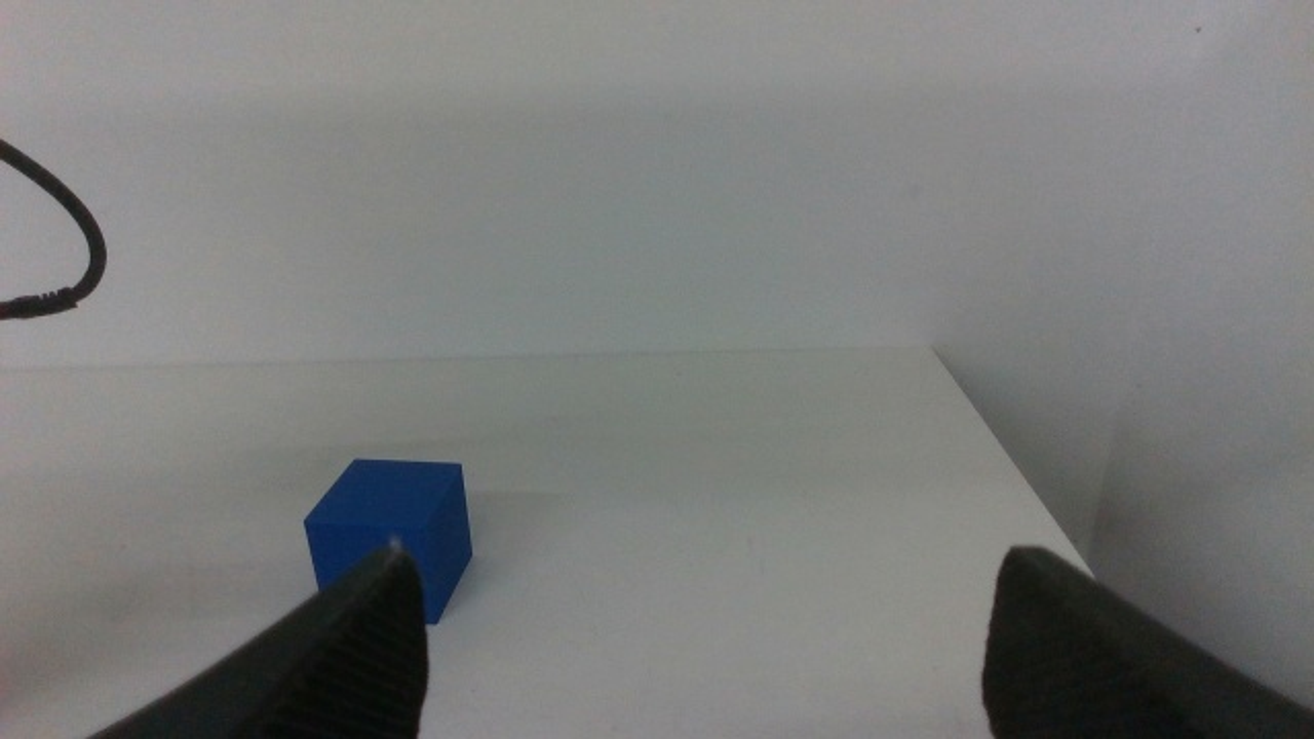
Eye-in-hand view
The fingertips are 7.4 inches off the tabletop.
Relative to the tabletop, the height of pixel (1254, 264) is 3.9 inches.
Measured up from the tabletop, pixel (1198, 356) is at 1.0 inches.
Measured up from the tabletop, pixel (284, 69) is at 7.6 inches.
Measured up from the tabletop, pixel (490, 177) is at 5.0 inches.
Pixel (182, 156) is 5.5 inches above the tabletop.
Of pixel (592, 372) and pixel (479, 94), pixel (479, 94) is higher.
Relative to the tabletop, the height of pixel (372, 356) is 0.0 inches.
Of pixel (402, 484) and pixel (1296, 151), pixel (1296, 151) is higher.
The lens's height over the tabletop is 10.5 inches.
